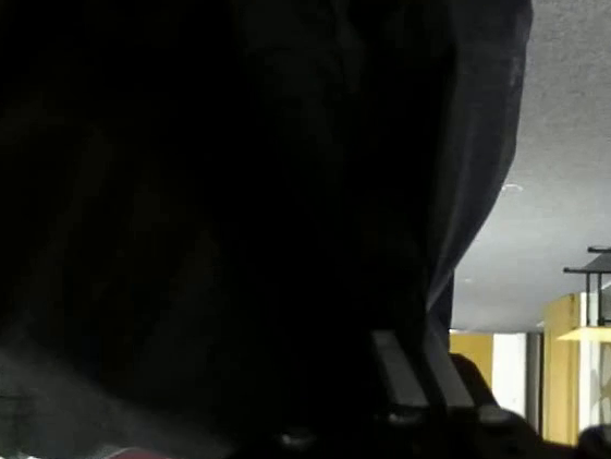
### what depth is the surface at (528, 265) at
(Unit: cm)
I'd say 841.1 centimeters.

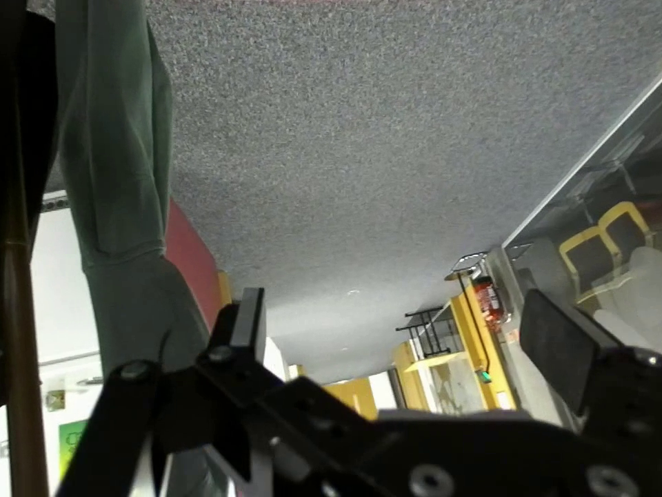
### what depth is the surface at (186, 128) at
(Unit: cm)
I'd say 214.0 centimeters.

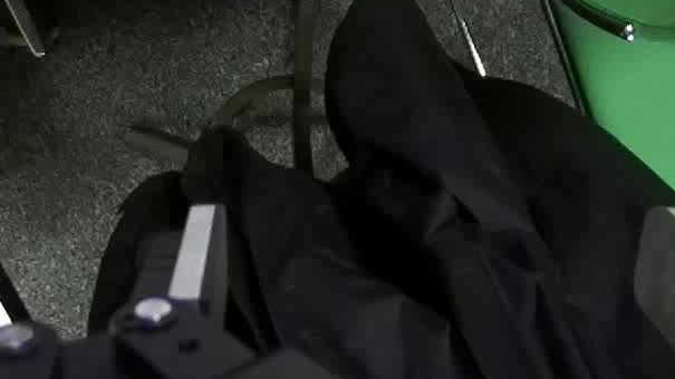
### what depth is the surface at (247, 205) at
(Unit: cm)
I'd say 68.3 centimeters.

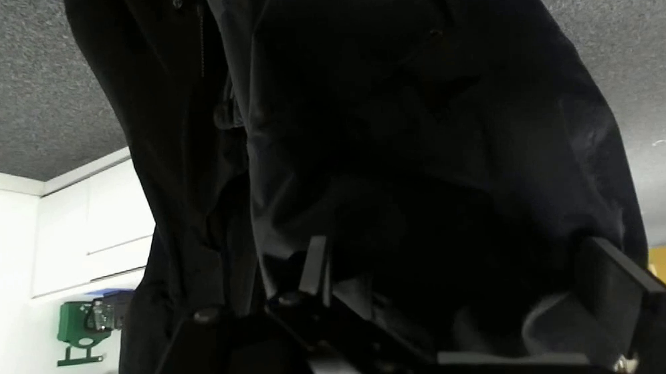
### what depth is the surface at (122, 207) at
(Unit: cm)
I'd say 306.6 centimeters.

